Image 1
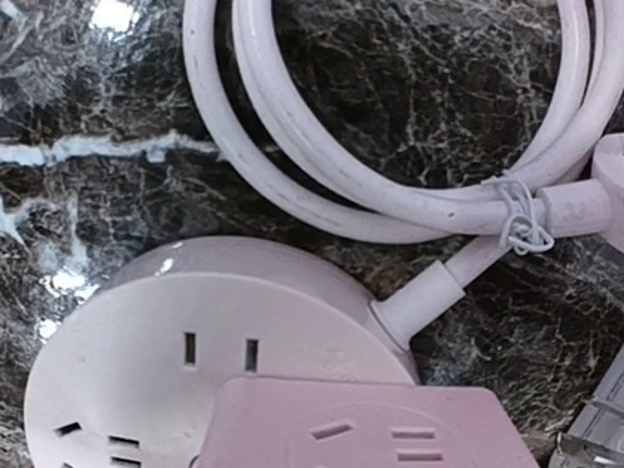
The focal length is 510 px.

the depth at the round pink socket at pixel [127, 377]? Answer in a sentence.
The scene depth at the round pink socket at pixel [127, 377] is 10.0 cm.
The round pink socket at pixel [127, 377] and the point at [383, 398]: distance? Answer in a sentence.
Going straight from the round pink socket at pixel [127, 377] to the point at [383, 398] covers 5.3 cm.
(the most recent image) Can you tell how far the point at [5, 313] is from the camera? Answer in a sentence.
The point at [5, 313] sits 13.0 cm from the camera.
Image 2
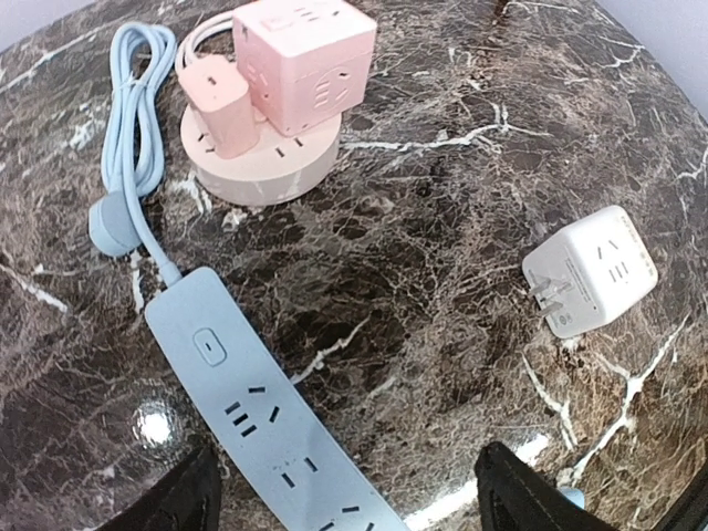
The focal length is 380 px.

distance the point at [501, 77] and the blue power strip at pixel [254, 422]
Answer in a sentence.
The real-world distance between the point at [501, 77] and the blue power strip at pixel [254, 422] is approximately 32.7 cm.
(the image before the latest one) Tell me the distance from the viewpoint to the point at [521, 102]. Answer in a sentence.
From the lens, the point at [521, 102] is about 11.5 cm away.
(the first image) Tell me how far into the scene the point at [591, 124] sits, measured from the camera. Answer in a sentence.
The distance between the lens and the point at [591, 124] is 10.2 cm.
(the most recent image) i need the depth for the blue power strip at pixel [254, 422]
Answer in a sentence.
The scene depth at the blue power strip at pixel [254, 422] is 15.8 cm.
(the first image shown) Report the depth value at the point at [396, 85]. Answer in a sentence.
The estimated depth of the point at [396, 85] from the camera is 11.5 cm.
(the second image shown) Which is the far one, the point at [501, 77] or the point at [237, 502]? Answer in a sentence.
Of the point at [501, 77] and the point at [237, 502], the more distant from the viewpoint is the point at [501, 77].
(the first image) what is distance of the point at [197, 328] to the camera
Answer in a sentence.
The camera's distance to the point at [197, 328] comes out to 9.8 cm.
